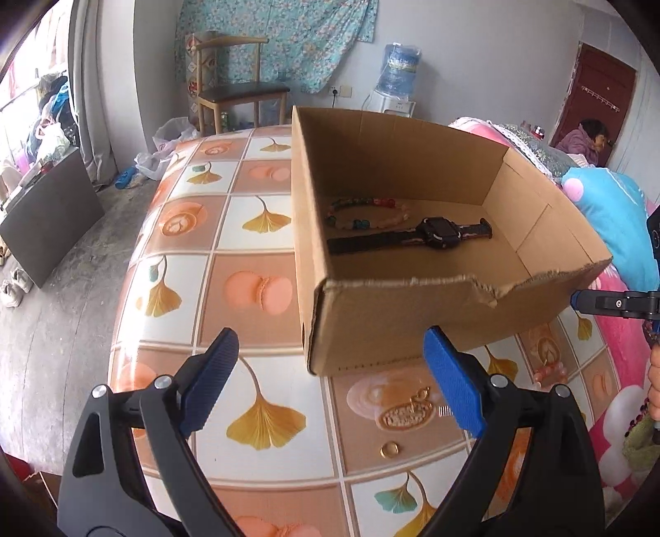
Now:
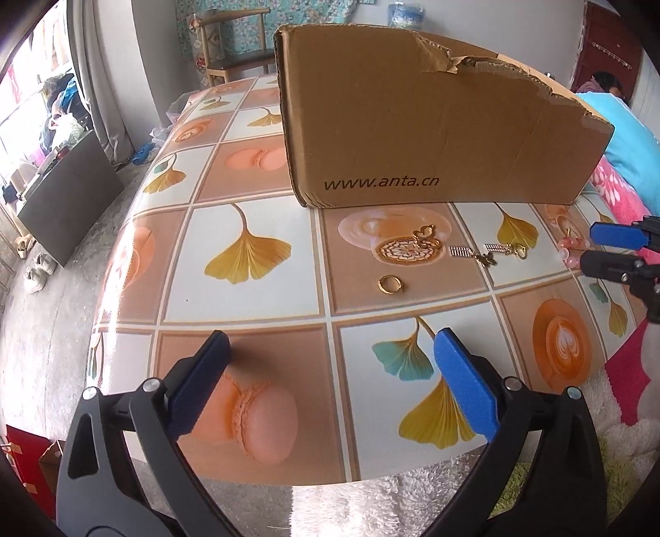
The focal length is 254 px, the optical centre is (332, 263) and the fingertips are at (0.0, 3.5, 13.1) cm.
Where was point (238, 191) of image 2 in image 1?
[244, 341]
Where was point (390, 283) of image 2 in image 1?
[389, 448]
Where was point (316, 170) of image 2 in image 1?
[333, 363]
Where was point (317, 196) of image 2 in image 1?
[329, 372]
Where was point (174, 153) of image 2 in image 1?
[164, 255]
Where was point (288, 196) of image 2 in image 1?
[297, 356]
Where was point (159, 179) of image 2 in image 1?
[151, 294]
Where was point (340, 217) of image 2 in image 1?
[348, 386]
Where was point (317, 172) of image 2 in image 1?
[334, 363]
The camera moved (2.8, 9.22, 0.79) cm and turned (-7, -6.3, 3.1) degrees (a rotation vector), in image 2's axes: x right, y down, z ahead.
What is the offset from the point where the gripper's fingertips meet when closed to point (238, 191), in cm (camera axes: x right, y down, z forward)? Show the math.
Match in image 1: (244, 341)
Lens distortion: too large to triangulate
Estimated depth ≈ 17.7 cm
Right of the camera ≈ -7.0 cm
Down from the camera ≈ -5.4 cm
From the fingertips = (right, down, depth) − fingertips = (-7.0, -5.4, 17.7) − (0.0, 3.5, 13.1) = (-7.0, -8.9, 4.6) cm
Between the fingers? no
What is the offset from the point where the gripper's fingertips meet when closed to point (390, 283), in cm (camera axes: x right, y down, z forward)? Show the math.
Match in image 1: (389, 448)
Lens distortion: too large to triangulate
Estimated depth ≈ 13.3 cm
Right of the camera = (x − centre x) × depth ÷ focal length = (390 − 332) × 13.3 ÷ 254 = 3.0 cm
Down from the camera = (y − centre y) × depth ÷ focal length = (283 − 263) × 13.3 ÷ 254 = 1.0 cm
From the fingertips = (right, down, depth) − fingertips = (3.0, 1.0, 13.3) − (0.0, 3.5, 13.1) = (3.0, -2.5, 0.2) cm
Between the fingers? no
